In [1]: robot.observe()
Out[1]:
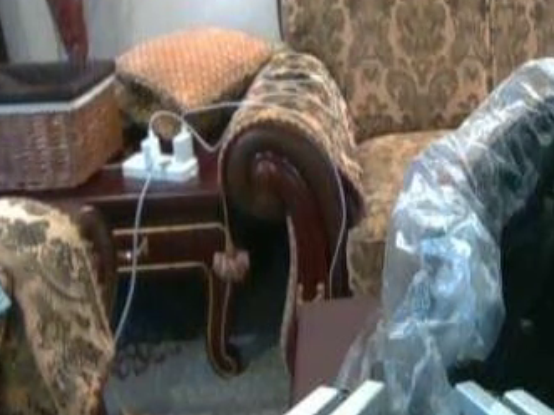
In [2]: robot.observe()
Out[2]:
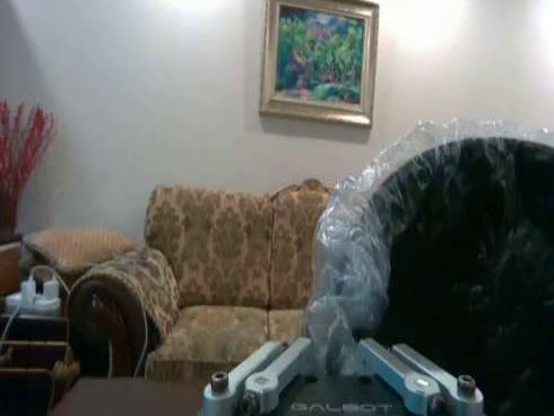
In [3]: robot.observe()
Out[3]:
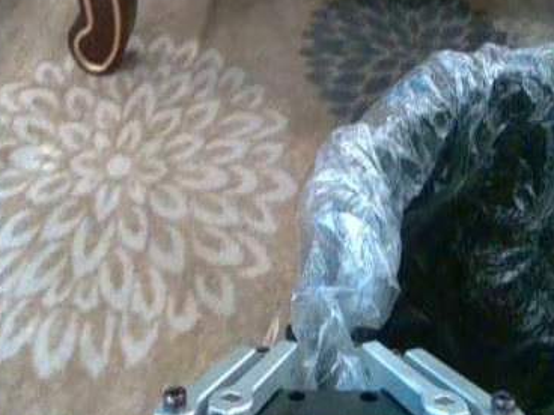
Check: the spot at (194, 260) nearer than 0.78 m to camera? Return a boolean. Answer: true
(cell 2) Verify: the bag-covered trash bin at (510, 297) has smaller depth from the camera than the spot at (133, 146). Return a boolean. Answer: true
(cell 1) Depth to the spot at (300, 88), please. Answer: 1.66 m
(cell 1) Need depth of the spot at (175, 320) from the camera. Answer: 1.90 m
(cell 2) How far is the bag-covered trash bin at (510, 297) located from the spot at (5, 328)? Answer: 1.97 m
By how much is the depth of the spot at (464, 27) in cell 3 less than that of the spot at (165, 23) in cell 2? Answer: 1.64 m
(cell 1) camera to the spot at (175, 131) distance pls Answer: 1.69 m
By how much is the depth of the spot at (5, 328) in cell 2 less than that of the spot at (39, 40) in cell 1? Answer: 0.74 m
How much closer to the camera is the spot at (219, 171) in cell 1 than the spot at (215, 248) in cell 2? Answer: 0.72 m
